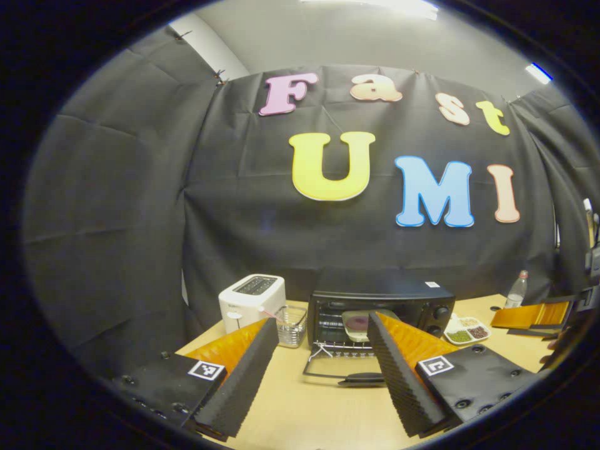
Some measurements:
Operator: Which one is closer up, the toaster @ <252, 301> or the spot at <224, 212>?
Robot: The toaster @ <252, 301>
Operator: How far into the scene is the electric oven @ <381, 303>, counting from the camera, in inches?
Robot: 15 in
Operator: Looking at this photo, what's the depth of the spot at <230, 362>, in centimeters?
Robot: 8 cm
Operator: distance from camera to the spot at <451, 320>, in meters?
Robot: 0.43 m
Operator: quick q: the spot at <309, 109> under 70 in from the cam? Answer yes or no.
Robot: Yes
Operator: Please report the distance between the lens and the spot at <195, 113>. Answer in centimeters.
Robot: 81 cm
